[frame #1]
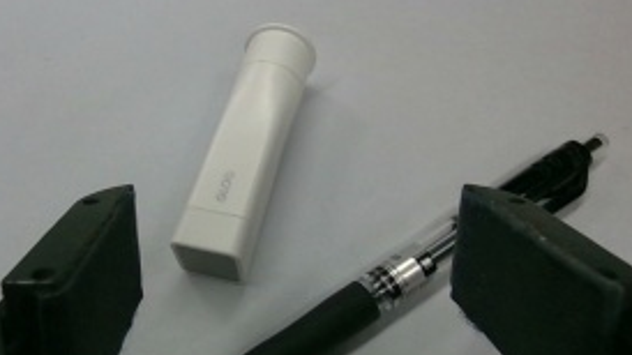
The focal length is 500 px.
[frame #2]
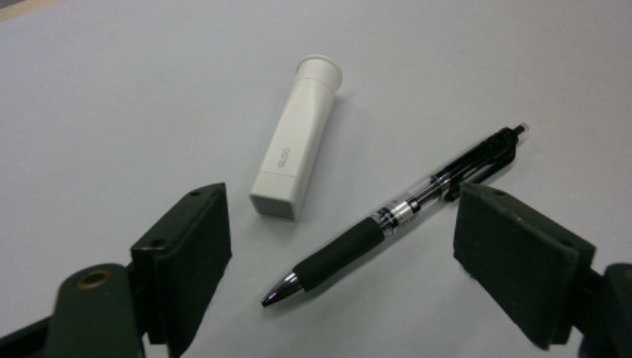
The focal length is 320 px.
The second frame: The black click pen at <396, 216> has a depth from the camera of 0.135 meters.
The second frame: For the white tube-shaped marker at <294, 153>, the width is 0.022 meters.
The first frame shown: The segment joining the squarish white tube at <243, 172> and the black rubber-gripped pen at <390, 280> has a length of 0.051 meters.
